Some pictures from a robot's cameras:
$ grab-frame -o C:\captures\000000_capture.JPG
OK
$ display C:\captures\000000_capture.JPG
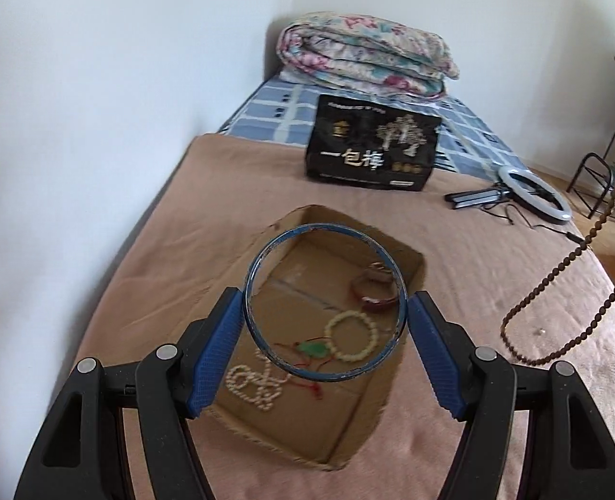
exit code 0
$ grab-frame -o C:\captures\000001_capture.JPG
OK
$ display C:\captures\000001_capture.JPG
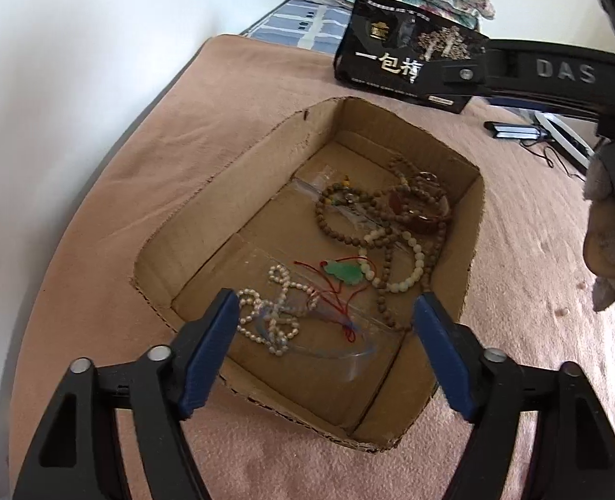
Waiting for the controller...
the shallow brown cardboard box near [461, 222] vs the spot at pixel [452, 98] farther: The spot at pixel [452, 98]
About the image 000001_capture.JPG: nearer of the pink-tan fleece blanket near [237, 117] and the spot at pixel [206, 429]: The spot at pixel [206, 429]
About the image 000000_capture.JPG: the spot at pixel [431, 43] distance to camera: 849 millimeters
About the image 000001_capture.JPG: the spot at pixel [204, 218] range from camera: 189 millimeters
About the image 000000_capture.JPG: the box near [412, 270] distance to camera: 340 millimeters
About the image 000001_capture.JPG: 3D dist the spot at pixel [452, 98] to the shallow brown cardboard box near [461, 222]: 292 millimeters
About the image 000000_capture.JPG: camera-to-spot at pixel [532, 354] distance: 299 millimeters
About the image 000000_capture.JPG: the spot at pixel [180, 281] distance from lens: 330 millimeters
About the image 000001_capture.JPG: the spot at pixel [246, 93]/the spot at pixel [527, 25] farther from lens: The spot at pixel [527, 25]
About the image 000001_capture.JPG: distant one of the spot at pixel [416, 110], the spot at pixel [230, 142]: The spot at pixel [416, 110]
